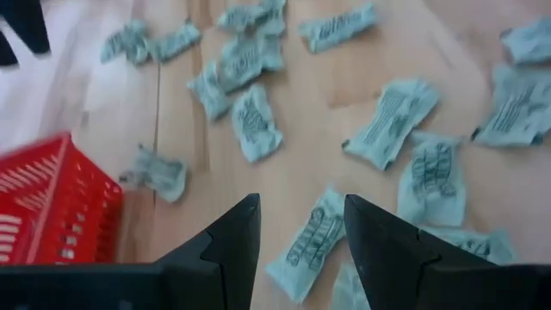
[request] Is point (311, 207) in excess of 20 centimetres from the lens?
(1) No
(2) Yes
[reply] (1) No
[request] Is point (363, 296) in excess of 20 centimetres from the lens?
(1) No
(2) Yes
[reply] (1) No
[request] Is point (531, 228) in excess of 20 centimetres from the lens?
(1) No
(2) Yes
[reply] (1) No
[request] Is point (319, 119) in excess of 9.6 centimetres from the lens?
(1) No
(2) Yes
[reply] (2) Yes
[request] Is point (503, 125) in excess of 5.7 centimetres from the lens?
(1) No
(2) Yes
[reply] (2) Yes
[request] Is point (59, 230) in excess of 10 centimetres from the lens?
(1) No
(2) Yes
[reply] (2) Yes
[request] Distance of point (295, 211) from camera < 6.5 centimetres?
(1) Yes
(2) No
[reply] (2) No
